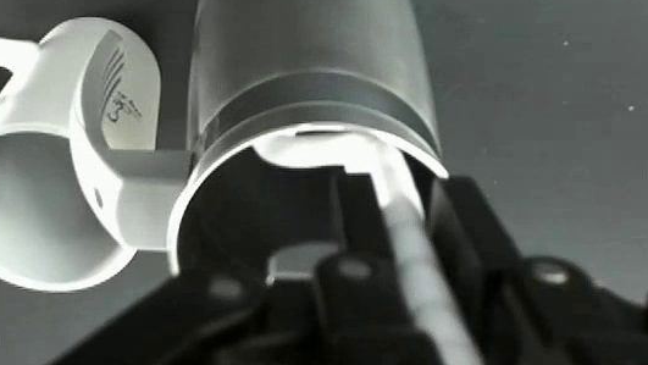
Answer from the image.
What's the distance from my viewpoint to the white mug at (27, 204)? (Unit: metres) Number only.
0.409

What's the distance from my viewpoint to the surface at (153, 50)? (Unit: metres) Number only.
0.465

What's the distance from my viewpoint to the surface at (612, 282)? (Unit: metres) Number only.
0.566

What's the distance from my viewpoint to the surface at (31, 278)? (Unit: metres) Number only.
0.389

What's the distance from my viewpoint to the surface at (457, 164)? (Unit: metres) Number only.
0.513

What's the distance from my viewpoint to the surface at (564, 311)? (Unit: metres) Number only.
0.122

